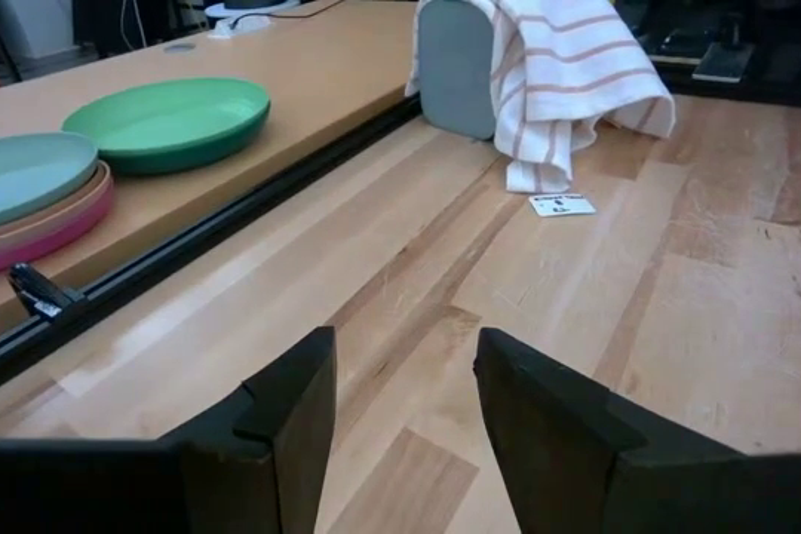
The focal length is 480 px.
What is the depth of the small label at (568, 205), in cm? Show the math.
Actual size: about 5.0 cm
Endpoints: (533, 205), (591, 205)
Size in pixels = 591 - 533 = 58 px
Distance from the camera = focal length * actual size / size in pixels = 480 * 5.0 / 58 = 41.4 cm
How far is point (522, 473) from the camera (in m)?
0.08
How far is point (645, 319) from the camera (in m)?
0.31
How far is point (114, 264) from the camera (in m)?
0.43
